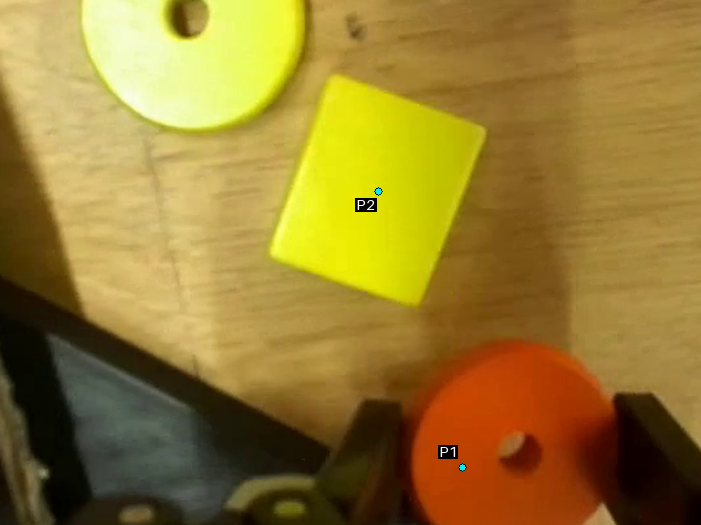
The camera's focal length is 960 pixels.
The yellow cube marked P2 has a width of 1.1 in.
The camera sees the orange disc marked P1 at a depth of 6.2 in.
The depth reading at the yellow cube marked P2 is 6.2 in.
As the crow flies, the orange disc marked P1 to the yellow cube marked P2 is 1.9 in.
